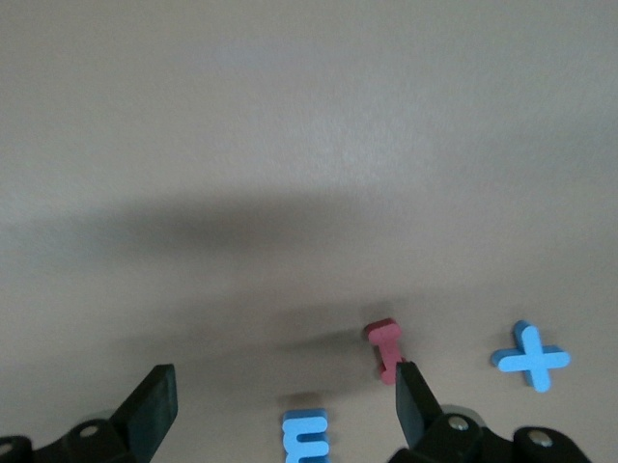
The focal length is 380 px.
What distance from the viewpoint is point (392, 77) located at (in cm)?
17.8

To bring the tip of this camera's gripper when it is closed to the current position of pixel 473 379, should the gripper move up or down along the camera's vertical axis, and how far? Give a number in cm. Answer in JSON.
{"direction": "down", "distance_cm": 2.0}

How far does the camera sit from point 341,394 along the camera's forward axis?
20.0 centimetres

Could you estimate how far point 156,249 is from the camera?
186 mm

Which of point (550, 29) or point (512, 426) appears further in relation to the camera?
point (512, 426)

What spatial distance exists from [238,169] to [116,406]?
142 mm

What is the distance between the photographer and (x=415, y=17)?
17.5cm

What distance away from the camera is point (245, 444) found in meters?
0.202

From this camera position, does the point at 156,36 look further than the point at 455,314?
No

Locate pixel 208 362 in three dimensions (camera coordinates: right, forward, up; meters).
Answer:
(-0.054, 0.195, -0.068)

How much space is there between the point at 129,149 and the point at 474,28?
0.175 m

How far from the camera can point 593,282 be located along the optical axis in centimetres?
19.5

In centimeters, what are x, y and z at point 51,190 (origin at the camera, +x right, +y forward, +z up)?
(-12.6, 18.0, 2.1)

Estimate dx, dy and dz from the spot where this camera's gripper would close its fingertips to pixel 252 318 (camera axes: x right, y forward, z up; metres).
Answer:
(-0.019, 0.029, 0.016)

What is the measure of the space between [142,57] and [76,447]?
0.522ft

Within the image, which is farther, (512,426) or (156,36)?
(512,426)

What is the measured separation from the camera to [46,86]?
174 millimetres

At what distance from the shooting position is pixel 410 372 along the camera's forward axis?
0.136m

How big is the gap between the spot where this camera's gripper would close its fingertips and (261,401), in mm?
49

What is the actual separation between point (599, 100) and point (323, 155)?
0.138 metres

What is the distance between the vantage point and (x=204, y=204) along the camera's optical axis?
0.184 m

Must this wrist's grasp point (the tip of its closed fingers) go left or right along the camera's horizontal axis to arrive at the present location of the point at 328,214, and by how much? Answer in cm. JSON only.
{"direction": "right", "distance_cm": 1.9}

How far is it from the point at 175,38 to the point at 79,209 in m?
0.095

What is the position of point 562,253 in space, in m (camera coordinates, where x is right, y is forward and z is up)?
(0.131, 0.193, -0.011)

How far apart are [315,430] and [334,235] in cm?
10.2
